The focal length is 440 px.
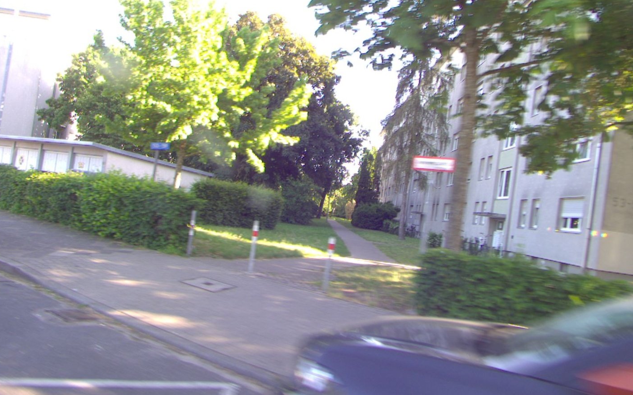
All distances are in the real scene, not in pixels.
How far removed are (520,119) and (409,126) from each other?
837 inches

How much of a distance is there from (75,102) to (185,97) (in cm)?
3867

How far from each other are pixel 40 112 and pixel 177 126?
35527mm

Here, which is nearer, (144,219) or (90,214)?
(144,219)

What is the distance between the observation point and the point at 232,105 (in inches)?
585

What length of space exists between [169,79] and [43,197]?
15.3ft

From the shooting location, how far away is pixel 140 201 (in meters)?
9.75

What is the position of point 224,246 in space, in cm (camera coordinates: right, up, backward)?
(-234, -121, -1124)

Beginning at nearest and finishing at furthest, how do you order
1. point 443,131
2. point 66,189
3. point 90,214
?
point 90,214
point 66,189
point 443,131

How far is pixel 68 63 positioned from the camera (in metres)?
50.1

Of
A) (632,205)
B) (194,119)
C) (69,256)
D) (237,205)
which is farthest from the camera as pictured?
(237,205)

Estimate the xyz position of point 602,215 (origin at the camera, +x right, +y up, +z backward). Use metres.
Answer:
(9.90, -0.61, -15.46)

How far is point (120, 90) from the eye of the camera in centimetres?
1260

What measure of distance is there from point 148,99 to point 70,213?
387cm

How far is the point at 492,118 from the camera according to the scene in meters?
8.90

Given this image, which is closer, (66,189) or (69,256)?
(69,256)

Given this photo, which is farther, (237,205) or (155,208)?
(237,205)

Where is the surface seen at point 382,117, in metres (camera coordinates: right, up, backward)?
(4.37, 5.09, -29.56)

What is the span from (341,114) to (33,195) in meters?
26.9

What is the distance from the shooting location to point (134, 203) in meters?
9.79

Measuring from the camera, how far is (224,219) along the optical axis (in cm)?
1887

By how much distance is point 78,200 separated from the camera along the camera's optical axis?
11.1 m

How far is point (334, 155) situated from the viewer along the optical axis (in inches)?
1592
